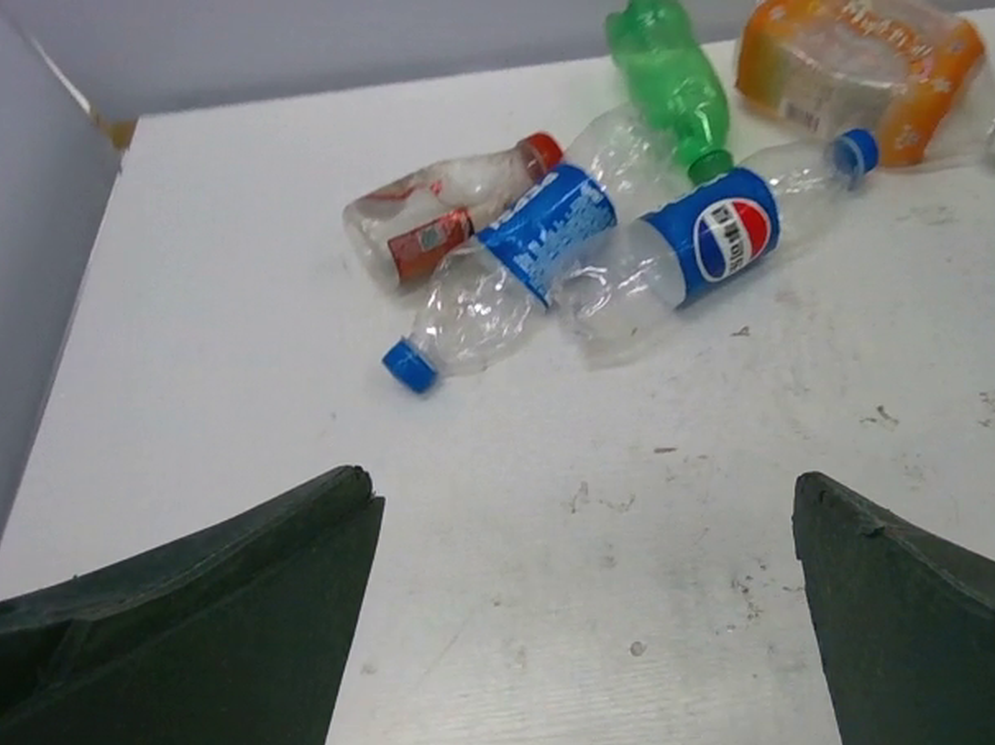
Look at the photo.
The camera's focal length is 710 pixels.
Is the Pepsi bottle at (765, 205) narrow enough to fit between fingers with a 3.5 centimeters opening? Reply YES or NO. NO
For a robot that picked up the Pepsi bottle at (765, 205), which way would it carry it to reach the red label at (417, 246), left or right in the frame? left
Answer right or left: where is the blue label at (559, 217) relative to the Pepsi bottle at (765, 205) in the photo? left
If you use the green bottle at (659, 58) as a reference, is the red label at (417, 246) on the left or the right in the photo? left
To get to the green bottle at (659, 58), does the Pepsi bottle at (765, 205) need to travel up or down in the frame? up
